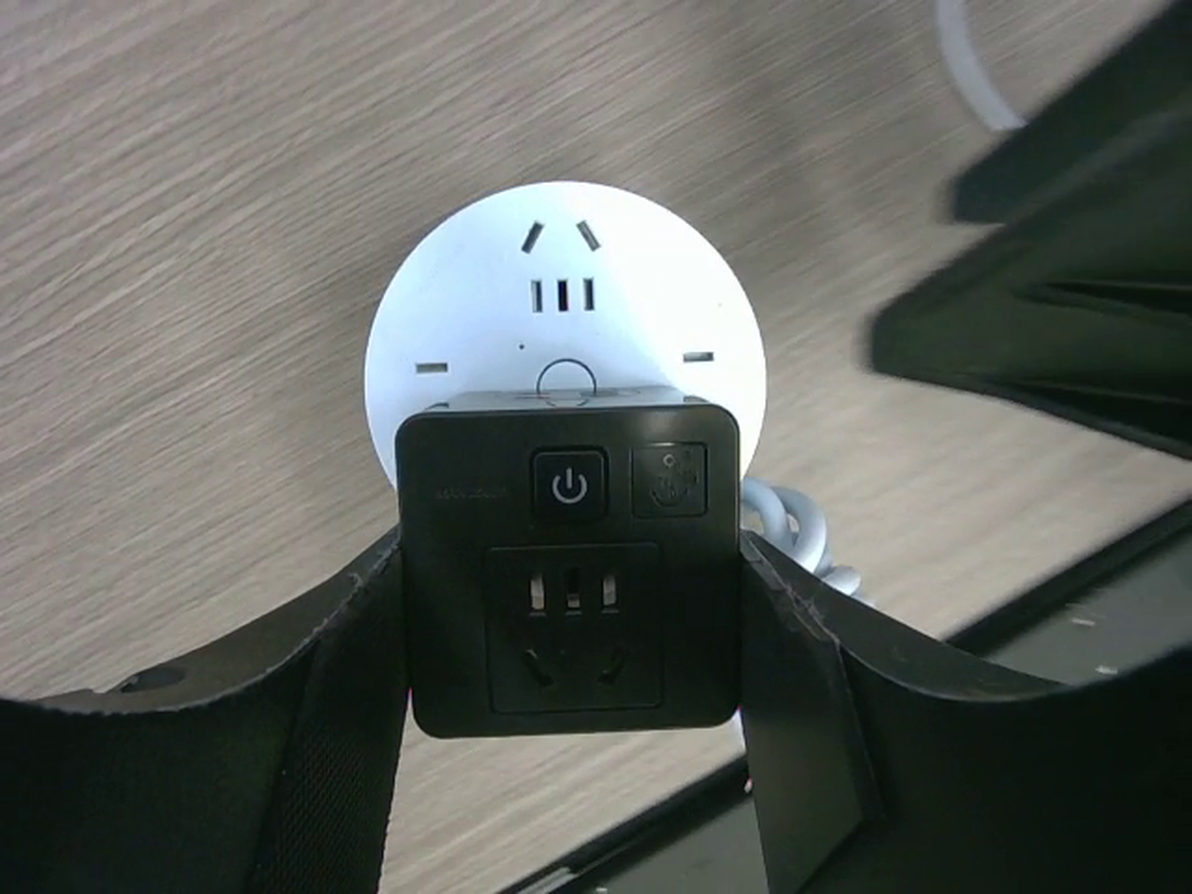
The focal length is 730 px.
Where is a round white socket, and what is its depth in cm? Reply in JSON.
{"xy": [544, 274], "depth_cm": 17.9}
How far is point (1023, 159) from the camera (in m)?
0.20
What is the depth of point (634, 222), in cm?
17.9
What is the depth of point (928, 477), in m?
0.29
